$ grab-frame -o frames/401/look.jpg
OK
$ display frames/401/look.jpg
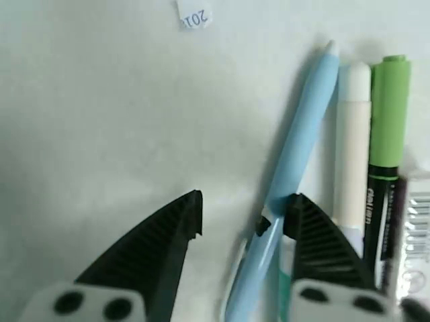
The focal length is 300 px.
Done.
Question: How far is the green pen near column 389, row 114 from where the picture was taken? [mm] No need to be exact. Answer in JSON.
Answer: {"value_mm": 141}

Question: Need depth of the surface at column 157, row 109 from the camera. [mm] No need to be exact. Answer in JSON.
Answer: {"value_mm": 146}

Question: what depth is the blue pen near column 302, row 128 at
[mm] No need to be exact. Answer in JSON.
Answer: {"value_mm": 144}

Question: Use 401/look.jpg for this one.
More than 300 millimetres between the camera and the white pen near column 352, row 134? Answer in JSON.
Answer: {"value": false}

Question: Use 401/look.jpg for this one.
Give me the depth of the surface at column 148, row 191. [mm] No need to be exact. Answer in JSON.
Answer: {"value_mm": 152}

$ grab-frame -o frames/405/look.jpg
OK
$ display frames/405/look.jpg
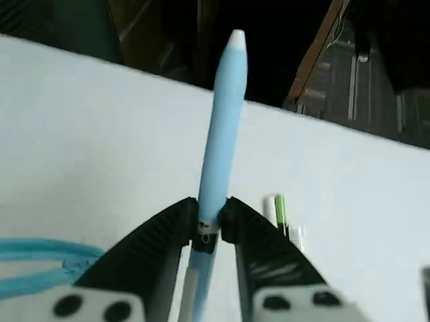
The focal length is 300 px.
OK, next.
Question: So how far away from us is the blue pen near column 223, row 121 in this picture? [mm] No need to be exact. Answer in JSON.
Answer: {"value_mm": 128}

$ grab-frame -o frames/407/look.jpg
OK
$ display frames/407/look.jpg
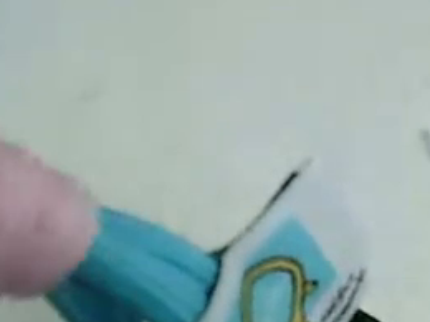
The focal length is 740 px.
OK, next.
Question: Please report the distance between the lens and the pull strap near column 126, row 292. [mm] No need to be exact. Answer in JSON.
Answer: {"value_mm": 92}

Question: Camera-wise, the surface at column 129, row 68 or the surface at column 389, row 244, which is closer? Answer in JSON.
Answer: {"value": "surface at column 389, row 244"}

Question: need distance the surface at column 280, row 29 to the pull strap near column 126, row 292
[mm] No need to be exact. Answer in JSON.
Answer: {"value_mm": 193}

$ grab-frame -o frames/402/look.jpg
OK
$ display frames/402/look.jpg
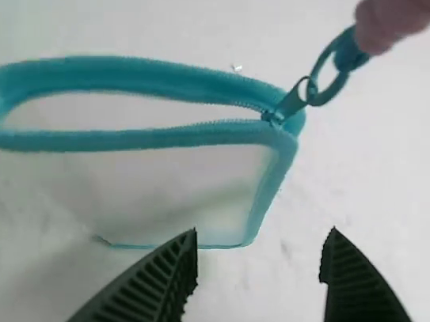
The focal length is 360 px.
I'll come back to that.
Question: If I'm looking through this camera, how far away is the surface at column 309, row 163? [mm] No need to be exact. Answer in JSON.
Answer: {"value_mm": 393}

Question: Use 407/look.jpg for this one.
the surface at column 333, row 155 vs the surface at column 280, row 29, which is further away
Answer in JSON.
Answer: {"value": "surface at column 280, row 29"}

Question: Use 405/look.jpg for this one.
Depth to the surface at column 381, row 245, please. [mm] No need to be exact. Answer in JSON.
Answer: {"value_mm": 382}

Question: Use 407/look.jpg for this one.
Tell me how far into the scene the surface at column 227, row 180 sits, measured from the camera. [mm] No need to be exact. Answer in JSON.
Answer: {"value_mm": 231}

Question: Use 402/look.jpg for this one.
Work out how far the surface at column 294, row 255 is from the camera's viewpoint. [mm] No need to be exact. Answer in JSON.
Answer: {"value_mm": 341}

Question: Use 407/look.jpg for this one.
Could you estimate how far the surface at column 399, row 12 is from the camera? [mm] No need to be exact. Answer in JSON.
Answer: {"value_mm": 268}

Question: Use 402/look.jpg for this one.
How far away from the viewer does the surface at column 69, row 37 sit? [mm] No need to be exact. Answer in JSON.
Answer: {"value_mm": 380}

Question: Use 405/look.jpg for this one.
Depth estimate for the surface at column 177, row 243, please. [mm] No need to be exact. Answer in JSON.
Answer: {"value_mm": 111}

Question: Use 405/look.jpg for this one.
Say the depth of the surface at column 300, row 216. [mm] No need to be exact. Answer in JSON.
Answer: {"value_mm": 393}

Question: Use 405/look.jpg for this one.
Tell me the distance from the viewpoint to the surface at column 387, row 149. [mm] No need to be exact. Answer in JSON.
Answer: {"value_mm": 454}

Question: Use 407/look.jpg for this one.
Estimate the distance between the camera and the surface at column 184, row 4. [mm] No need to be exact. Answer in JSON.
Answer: {"value_mm": 285}

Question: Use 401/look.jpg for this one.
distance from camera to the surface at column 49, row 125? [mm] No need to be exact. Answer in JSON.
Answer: {"value_mm": 146}

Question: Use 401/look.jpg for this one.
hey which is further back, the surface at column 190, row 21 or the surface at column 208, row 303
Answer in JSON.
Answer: {"value": "surface at column 208, row 303"}

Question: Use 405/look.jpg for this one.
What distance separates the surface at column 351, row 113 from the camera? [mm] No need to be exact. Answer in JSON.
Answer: {"value_mm": 1712}

